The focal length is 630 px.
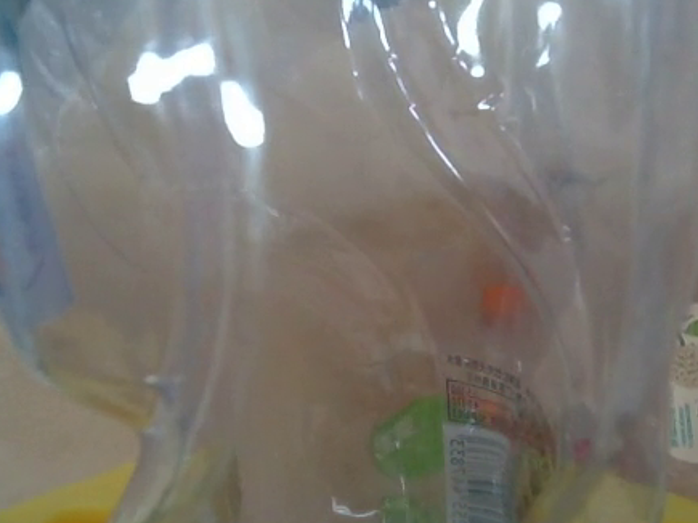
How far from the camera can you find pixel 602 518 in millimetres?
70

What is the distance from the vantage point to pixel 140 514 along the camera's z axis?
73mm

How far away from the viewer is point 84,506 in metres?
0.07

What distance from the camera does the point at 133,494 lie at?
0.07 m

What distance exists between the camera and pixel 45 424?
0.18 metres
